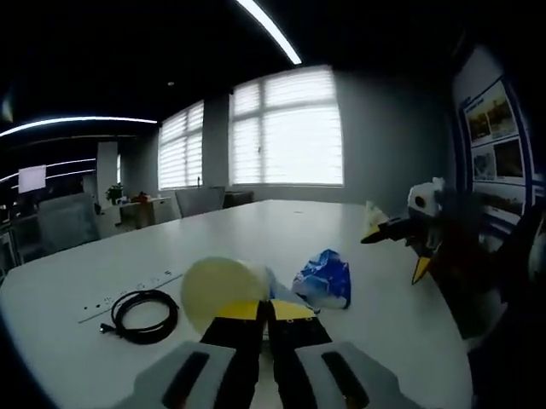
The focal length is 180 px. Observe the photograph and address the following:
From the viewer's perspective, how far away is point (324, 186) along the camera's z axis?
85.81 inches

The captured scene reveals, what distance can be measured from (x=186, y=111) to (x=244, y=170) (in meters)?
2.291

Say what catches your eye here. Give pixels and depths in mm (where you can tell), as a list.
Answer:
- black cable (144, 315)
- pale paper cup (221, 293): 108 mm

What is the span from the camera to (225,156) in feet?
9.258

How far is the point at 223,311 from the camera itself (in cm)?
9.2

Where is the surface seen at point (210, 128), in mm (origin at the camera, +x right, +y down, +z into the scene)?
(-1074, -1634, 2906)

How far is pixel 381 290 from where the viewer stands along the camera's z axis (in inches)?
11.20

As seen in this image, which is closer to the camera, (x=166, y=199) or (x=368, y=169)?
(x=368, y=169)

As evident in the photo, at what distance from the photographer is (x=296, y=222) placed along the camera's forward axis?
0.878 metres

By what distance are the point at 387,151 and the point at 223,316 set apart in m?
2.315

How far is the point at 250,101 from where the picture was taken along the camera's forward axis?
2.491m

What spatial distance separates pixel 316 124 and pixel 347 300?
91.54 inches

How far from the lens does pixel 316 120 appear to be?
207.2 centimetres

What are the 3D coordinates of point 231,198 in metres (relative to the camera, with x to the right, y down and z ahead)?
(-0.482, -0.246, 2.300)

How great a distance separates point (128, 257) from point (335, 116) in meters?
2.449

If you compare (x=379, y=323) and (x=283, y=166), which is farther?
(x=283, y=166)

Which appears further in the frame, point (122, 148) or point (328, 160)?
point (122, 148)

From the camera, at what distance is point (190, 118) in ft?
10.555
